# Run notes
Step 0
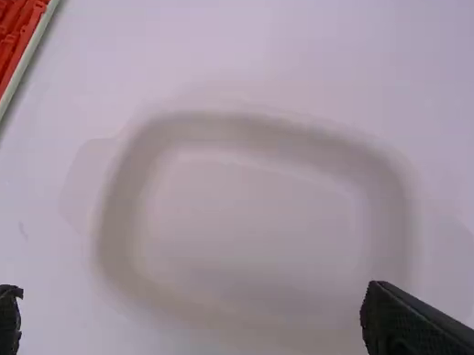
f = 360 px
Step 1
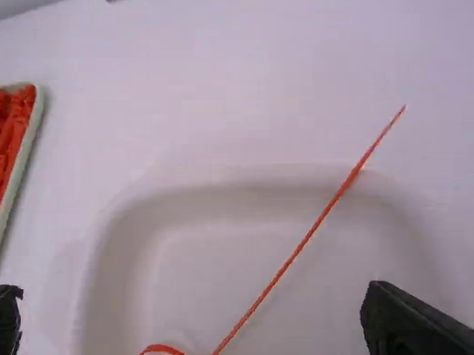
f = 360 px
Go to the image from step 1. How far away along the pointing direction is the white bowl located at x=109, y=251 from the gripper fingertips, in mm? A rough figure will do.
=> Something like 111 mm.
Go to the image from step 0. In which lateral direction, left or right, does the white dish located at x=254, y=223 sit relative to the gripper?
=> The answer is right.
